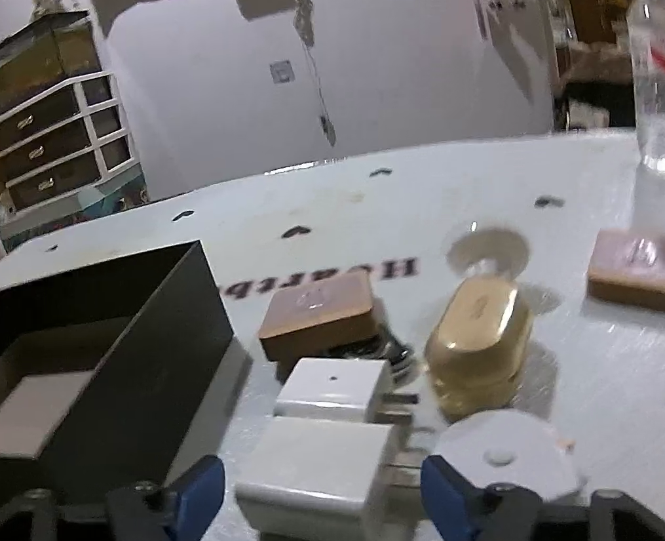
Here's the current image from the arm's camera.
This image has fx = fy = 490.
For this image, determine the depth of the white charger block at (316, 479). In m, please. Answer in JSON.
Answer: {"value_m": 0.153}
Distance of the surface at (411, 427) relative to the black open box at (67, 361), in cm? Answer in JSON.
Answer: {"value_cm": 25.8}
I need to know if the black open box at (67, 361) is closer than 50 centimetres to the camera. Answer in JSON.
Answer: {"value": true}
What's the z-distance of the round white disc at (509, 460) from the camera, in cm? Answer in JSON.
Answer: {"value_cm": 15.5}
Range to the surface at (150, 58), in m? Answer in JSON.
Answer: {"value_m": 1.167}
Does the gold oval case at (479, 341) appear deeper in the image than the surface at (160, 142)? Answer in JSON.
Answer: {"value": false}
